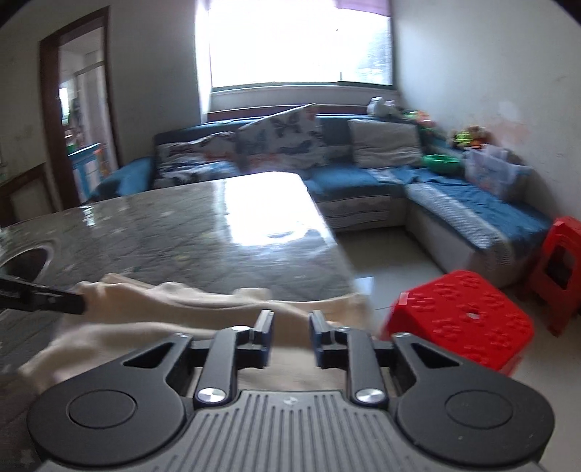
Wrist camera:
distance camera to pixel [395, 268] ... 139.1 cm
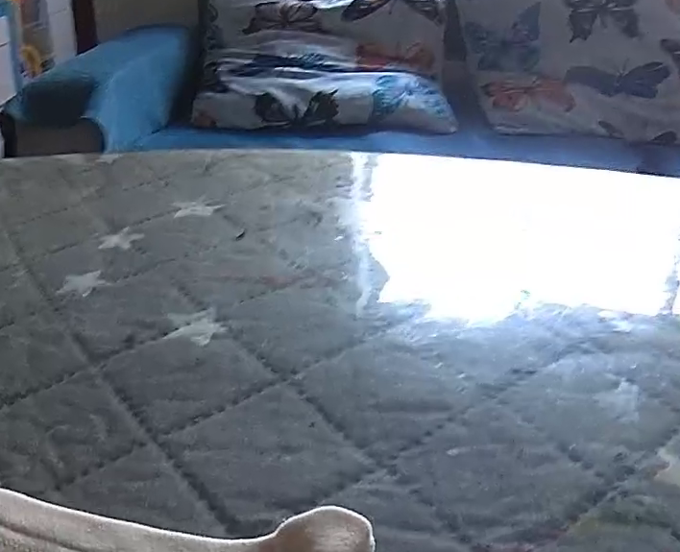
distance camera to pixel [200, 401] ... 24.4 cm
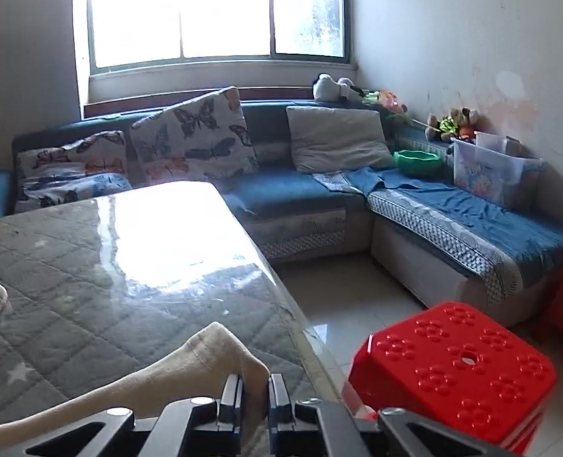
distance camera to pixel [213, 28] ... 267.1 cm
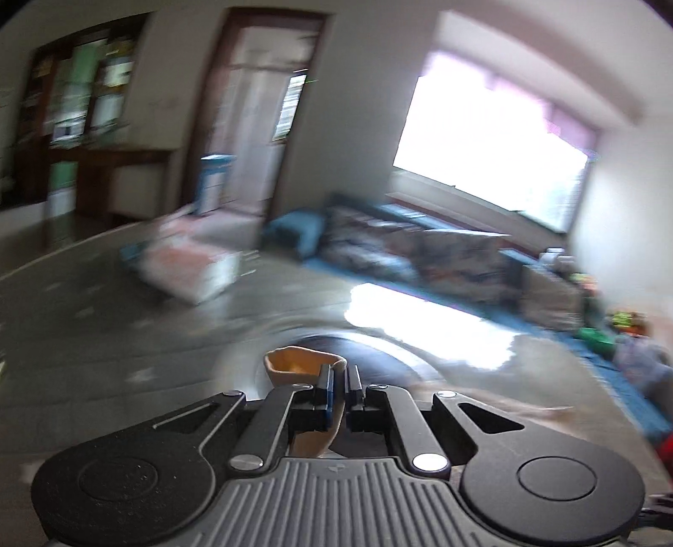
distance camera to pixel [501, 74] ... 231.4 cm
